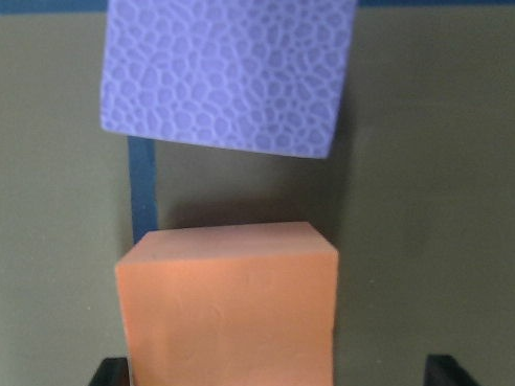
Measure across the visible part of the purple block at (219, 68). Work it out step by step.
Actual size ≈ 5.9 cm
Edge pixels: (105, 59), (343, 79)
Size in the image = sqrt((343 - 105)^2 + (79 - 59)^2) = 239 px
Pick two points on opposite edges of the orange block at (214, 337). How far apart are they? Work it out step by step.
Actual size ≈ 5.7 cm
Edge pixels: (128, 343), (330, 331)
Size in the image = sqrt((330 - 128)^2 + (343 - 331)^2) = 202 px
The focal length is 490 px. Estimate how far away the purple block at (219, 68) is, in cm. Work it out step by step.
Distance from the camera = focal length * actual size / size in the image = 490 * 5.9 / 239 = 12.1 cm
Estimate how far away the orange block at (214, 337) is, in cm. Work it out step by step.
Distance from the camera = focal length * actual size / size in the image = 490 * 5.7 / 202 = 13.8 cm
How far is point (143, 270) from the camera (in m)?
0.132
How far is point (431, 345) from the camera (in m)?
0.204
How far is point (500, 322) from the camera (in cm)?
20.2
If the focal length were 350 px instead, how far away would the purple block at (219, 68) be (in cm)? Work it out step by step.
Distance from the camera = focal length * actual size / size in the image = 350 * 5.9 / 239 = 8.6 cm
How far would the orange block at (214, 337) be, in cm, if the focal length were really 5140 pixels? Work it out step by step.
Distance from the camera = focal length * actual size / size in the image = 5140 * 5.7 / 202 = 145.0 cm
